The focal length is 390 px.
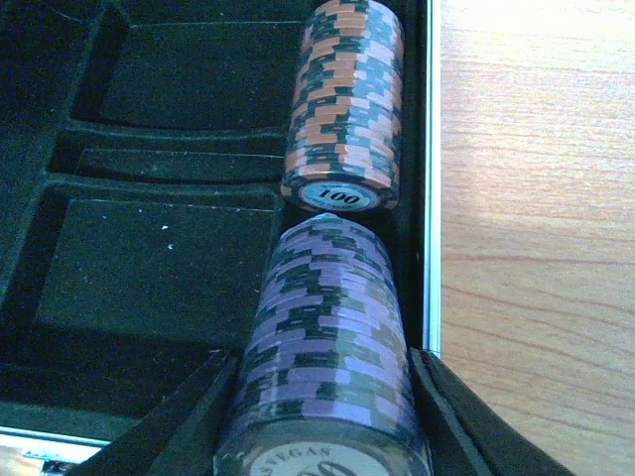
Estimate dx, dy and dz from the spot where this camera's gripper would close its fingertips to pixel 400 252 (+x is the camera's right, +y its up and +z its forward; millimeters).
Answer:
(24, 29, 23)

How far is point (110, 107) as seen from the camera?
173 millimetres

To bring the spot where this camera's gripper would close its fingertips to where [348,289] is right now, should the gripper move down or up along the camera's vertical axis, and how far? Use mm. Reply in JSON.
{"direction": "up", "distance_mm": 22}

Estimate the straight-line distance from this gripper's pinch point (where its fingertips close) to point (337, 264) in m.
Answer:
0.027

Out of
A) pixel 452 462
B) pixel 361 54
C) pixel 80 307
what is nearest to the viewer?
pixel 452 462

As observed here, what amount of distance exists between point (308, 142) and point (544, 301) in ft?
0.328

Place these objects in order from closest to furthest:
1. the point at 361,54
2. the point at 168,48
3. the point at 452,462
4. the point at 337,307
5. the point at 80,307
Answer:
the point at 452,462, the point at 337,307, the point at 361,54, the point at 80,307, the point at 168,48

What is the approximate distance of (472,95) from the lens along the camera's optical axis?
167 millimetres

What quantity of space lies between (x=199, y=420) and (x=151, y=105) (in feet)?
0.490

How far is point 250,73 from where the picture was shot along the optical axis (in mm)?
171

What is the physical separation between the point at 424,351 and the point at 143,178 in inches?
5.16

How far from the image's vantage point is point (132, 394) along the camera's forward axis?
0.117 m

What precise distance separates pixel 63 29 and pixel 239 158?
112 mm

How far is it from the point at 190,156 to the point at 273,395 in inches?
4.73

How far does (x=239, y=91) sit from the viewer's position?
169 millimetres

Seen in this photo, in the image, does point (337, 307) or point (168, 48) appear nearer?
point (337, 307)

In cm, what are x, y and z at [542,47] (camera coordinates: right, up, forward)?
(10.0, 8.5, 17.1)

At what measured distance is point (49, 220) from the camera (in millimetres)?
154

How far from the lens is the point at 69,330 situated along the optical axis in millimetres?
143

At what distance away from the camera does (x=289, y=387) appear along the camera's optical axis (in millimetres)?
71

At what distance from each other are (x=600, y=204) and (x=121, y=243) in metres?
0.185

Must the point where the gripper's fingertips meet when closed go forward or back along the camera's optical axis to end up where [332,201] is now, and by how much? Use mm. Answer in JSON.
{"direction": "forward", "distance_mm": 26}

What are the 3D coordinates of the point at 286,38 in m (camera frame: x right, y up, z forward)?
(-0.014, 0.090, 0.175)

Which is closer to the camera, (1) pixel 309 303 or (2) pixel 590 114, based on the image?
(1) pixel 309 303

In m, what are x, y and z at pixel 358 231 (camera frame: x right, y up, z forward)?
(0.011, 0.002, 0.109)

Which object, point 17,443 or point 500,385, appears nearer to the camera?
point 17,443

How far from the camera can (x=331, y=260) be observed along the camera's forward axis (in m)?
0.098
